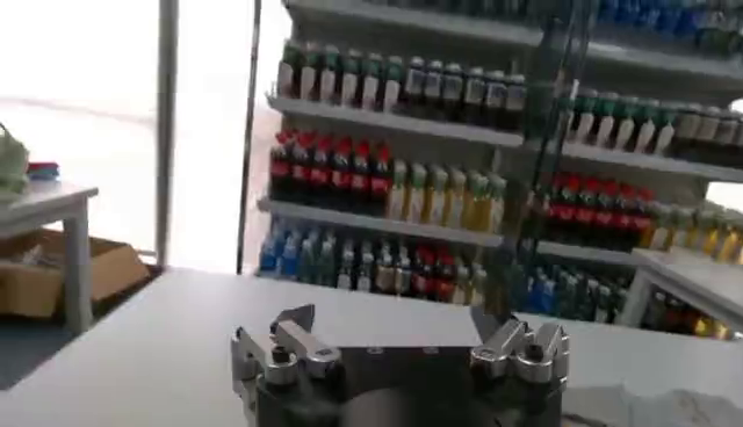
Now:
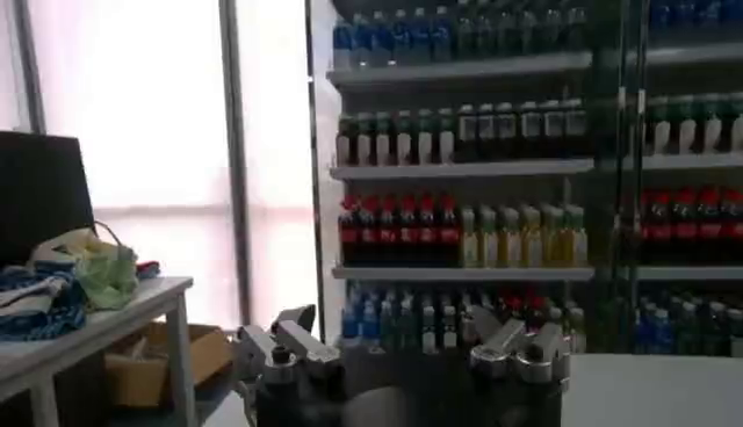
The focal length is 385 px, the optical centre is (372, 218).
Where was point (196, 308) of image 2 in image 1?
[100, 220]
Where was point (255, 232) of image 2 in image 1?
[180, 151]
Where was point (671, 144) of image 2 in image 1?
[591, 135]
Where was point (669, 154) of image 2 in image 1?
[587, 144]
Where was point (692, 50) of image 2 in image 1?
[627, 51]
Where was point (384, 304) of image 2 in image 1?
[306, 243]
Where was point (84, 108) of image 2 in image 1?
out of view
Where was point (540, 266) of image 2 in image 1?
[457, 227]
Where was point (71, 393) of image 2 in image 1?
out of view
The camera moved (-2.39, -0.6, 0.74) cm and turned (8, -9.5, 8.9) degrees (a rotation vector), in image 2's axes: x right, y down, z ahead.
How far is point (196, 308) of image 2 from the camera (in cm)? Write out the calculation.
In image 1: (100, 220)
Lens distortion: small
With the camera's turn undone = (100, 220) rotated by (-8, 9.5, -8.9) degrees = (190, 306)
Shift in x = 190 - 196 = -6 px, too small to triangulate
Depth ≈ 223.1 cm
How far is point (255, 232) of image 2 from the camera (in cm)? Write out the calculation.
In image 1: (180, 151)
Lens distortion: small
With the camera's turn undone = (180, 151) rotated by (-8, 9.5, -8.9) degrees = (252, 231)
Shift in x = 252 - 255 = -3 px, too small to triangulate
Depth ≈ 209.9 cm
